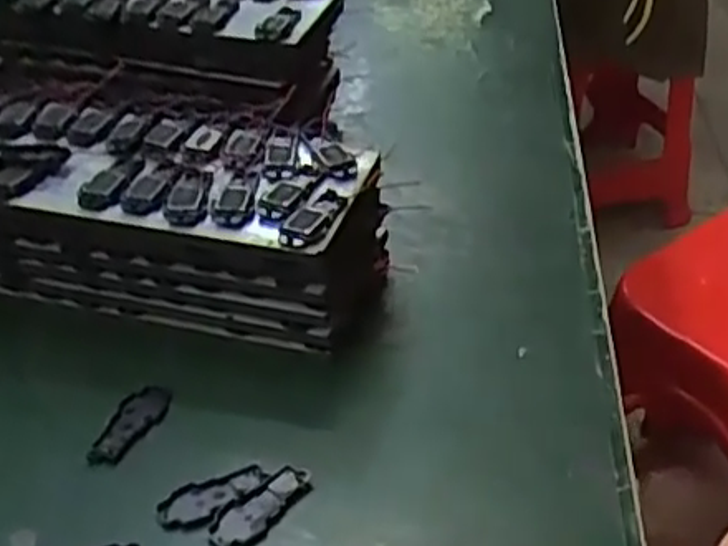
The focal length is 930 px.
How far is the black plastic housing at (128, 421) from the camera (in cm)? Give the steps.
Endpoints: (88, 464), (165, 388)
True span ~ 4.1 cm
Span in pixels = sqrt((165 - 88)**2 + (464 - 388)**2) = 108 px
Distance = focal length * true span / span in pixels = 930 * 4.1 / 108 = 35.3 cm
